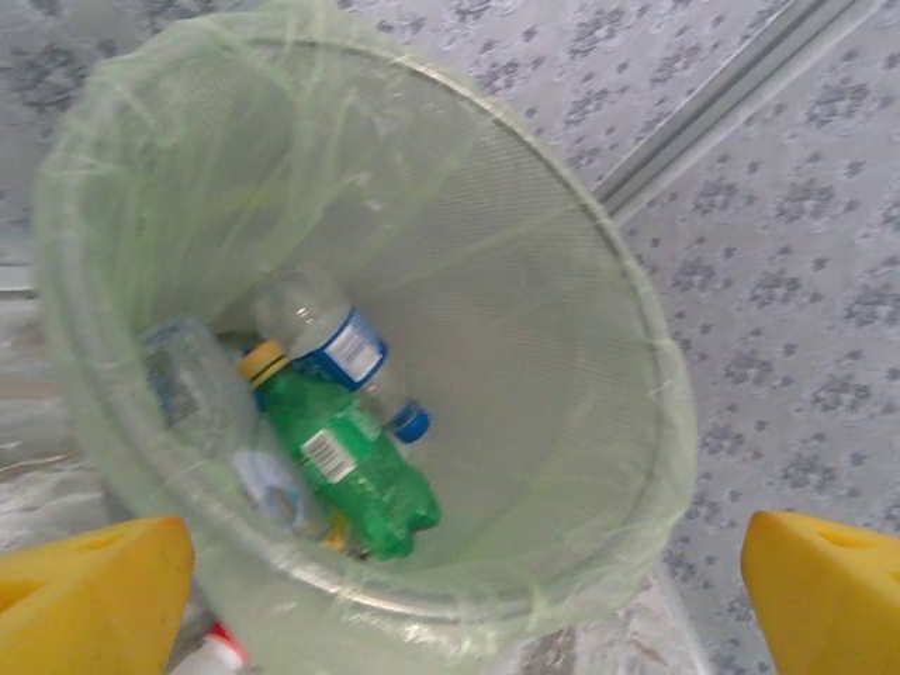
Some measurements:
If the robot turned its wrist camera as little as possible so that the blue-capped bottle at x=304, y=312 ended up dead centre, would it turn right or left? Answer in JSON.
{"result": "left"}
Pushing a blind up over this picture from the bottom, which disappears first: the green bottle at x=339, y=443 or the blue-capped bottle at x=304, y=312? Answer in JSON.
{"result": "the green bottle"}
